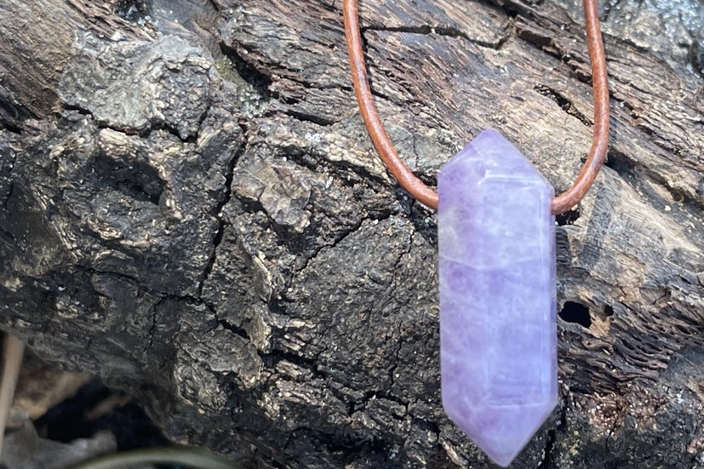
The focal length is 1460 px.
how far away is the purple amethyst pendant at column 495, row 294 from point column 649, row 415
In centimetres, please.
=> 2.0 centimeters
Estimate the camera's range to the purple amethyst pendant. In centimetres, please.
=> 14.8 centimeters
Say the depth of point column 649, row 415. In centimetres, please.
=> 14.7 centimeters
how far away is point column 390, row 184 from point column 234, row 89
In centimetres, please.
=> 1.9 centimeters
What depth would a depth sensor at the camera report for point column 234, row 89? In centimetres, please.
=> 15.3 centimeters
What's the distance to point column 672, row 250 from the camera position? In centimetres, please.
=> 15.5 centimeters
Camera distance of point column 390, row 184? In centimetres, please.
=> 15.2 centimeters
